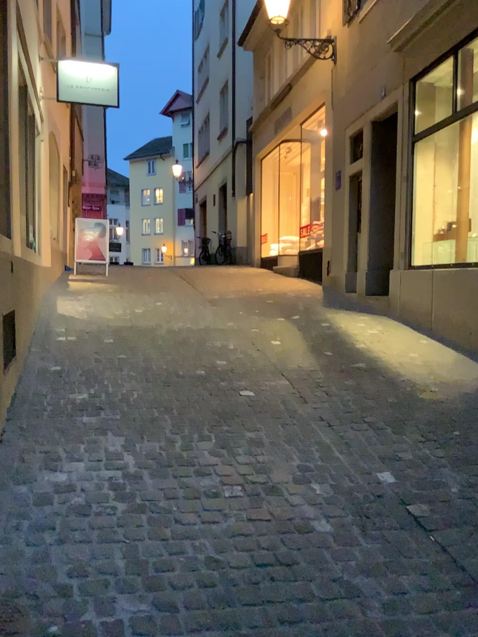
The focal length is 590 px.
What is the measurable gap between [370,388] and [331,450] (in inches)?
48.0

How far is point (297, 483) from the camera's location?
9.44ft

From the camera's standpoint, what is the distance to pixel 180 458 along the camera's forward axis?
3063 mm

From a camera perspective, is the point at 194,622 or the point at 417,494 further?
the point at 417,494

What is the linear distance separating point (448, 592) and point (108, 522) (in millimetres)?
1328

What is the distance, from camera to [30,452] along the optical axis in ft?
9.94

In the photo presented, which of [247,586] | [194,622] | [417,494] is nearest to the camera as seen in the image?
[194,622]

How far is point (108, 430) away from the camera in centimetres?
338

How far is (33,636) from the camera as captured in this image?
5.80 ft

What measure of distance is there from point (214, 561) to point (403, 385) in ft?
8.76

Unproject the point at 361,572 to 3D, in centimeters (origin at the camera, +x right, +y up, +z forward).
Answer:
(46, -94, 219)

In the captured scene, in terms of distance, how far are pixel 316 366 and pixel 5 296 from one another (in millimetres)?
2554

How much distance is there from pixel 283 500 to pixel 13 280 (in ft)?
6.94

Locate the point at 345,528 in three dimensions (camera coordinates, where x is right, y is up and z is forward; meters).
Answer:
(0.45, -0.89, 2.50)

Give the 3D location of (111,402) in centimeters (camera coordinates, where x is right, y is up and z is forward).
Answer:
(-83, -55, 385)

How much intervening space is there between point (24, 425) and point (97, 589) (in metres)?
1.61

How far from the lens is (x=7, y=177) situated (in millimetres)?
3320

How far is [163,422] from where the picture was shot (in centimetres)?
355

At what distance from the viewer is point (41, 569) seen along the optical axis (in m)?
2.08

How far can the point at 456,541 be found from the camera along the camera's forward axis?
2.45 m

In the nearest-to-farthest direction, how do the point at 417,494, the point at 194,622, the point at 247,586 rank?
1. the point at 194,622
2. the point at 247,586
3. the point at 417,494

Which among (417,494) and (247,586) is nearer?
(247,586)
